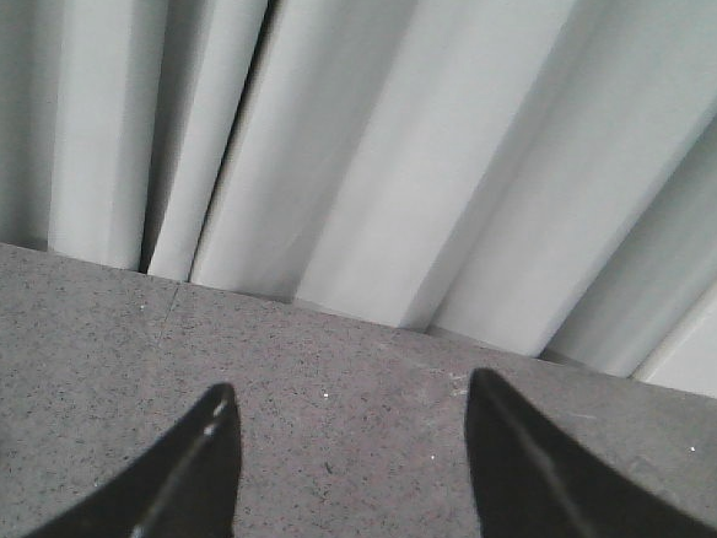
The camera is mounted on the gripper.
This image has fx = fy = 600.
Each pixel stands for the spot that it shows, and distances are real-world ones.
Q1. How long would a straight line from the spot at pixel (475, 483) to the spot at pixel (511, 144) be?
A1. About 48.6cm apart.

Q2. how far is the spot at pixel (608, 487) from the spot at pixel (184, 59) in real life
A2. Looks like 52.4cm.

Q3. Which is farther out, the spot at pixel (280, 167) or the spot at pixel (475, 483)?
A3. The spot at pixel (280, 167) is deeper.

Q4. Quick one: how much further out is the spot at pixel (481, 132) than the spot at pixel (608, 487)?
A4. The gap is 47.0cm.

Q5. Judging from the image, how far is the spot at pixel (305, 157) from the spot at pixel (481, 132)?
A5. About 16.6cm, straight-line.

Q6. From the camera's point of view, is the spot at pixel (511, 144) more than 30cm away?
A6. Yes.

Q7. What's the distance from my viewpoint to the spot at pixel (184, 59)?
A7. 52.0cm, roughly.

